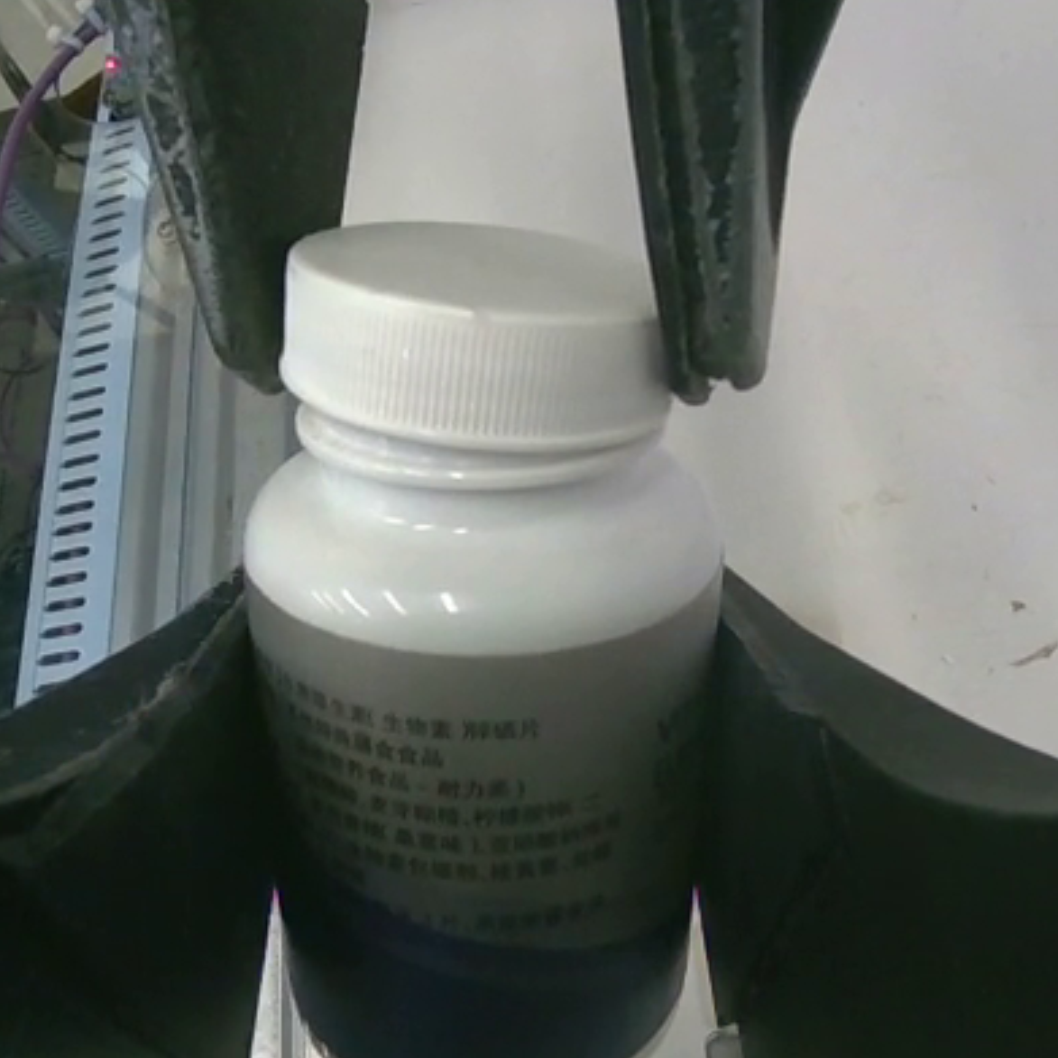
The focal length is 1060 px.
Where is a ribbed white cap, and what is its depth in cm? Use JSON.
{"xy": [469, 328], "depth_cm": 8.9}
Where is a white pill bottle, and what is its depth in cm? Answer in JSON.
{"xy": [483, 599], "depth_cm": 9.2}
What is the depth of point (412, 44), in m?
0.515
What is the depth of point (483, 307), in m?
0.090
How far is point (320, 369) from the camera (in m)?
0.096
